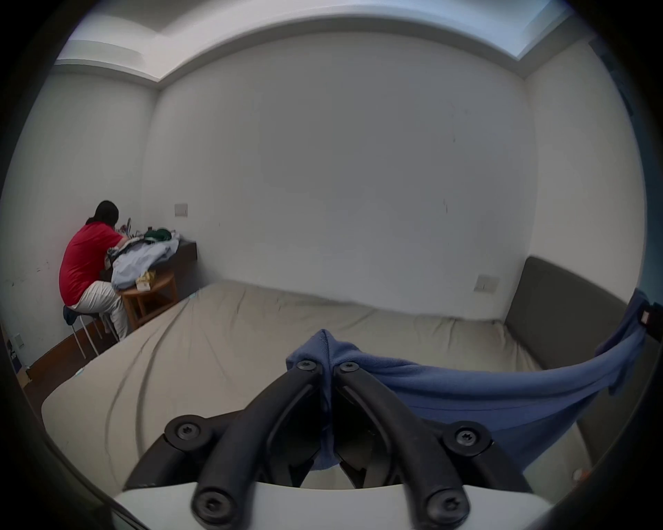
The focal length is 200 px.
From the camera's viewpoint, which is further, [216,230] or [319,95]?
[216,230]

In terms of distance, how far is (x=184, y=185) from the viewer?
1154mm

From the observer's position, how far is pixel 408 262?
102.8 centimetres

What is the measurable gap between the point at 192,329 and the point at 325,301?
73.5 centimetres

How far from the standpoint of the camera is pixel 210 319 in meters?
0.818

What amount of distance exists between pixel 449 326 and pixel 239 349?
107.8 centimetres

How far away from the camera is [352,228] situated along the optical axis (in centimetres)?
103.6

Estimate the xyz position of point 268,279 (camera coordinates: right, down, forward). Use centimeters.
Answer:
(-40.7, 8.7, 122.4)

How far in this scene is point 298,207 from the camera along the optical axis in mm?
1056

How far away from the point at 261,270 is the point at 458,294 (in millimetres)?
1239

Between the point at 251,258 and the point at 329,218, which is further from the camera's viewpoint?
the point at 251,258

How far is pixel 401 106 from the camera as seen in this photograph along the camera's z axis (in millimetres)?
790

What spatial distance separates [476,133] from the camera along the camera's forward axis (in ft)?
2.422

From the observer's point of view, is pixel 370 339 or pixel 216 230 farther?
pixel 216 230

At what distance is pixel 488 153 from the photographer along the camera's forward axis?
0.756 m

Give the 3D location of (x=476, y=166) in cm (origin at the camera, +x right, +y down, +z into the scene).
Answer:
(79.0, -55.0, 79.9)

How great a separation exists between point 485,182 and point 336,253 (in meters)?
0.960

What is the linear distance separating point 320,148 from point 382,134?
1.109 ft

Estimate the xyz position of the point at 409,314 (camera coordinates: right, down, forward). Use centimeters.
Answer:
(45.5, 28.4, 108.7)

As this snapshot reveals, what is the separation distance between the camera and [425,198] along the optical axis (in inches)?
36.04

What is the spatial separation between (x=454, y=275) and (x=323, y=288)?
77.7cm

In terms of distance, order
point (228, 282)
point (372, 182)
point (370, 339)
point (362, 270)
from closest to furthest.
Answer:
point (370, 339) → point (372, 182) → point (362, 270) → point (228, 282)

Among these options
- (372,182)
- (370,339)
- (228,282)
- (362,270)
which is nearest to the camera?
(370,339)
